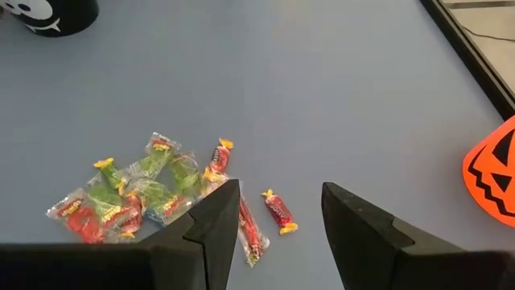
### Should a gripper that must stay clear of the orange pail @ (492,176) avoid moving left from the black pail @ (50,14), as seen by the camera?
No

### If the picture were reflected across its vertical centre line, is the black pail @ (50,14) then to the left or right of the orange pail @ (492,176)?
Right

